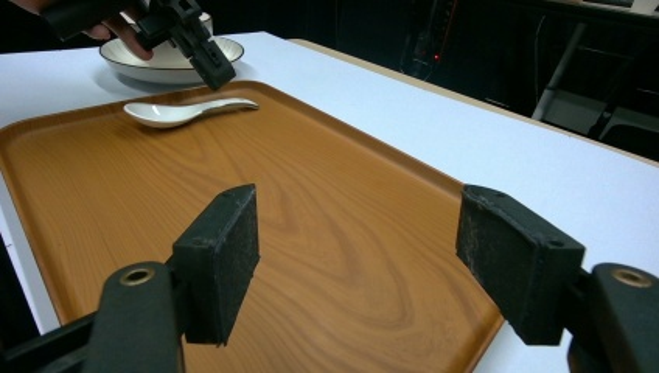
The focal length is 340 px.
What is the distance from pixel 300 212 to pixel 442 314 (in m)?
0.115

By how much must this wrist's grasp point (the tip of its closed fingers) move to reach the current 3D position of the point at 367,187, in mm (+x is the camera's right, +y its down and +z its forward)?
(23, -5, 168)

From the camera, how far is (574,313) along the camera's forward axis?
66mm

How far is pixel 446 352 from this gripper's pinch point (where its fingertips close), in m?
0.109

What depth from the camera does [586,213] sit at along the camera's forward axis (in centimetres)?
28.6

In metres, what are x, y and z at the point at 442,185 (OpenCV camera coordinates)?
(0.097, 0.000, 0.290)

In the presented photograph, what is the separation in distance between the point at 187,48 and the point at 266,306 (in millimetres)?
263

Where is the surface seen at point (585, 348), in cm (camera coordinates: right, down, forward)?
(4.8, 3.1, 6.3)

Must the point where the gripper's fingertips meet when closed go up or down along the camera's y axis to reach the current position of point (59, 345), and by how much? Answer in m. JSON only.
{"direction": "down", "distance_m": 0.021}

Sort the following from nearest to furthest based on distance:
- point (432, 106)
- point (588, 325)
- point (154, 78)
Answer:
point (588, 325) → point (154, 78) → point (432, 106)

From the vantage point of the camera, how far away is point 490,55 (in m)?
1.654

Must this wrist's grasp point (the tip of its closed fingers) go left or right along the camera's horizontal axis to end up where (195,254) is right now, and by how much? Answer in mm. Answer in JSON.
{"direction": "left", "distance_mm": 36}

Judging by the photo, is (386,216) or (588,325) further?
(386,216)

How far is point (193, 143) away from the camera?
0.311 m

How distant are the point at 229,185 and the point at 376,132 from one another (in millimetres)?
180

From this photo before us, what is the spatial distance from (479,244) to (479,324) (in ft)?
0.395

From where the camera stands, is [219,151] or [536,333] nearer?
[536,333]

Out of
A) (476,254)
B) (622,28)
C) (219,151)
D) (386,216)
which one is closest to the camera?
(476,254)

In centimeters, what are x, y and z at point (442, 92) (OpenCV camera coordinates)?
(19.0, -15.7, 56.7)

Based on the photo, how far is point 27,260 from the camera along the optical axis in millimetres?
190

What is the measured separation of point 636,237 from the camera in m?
0.267

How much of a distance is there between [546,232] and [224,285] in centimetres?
7.0

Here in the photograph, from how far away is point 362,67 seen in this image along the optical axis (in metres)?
0.626

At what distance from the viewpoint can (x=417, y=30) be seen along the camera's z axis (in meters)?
1.782

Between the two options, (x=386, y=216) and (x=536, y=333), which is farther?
(x=386, y=216)

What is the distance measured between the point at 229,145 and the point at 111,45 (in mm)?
269

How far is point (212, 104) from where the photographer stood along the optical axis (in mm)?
362
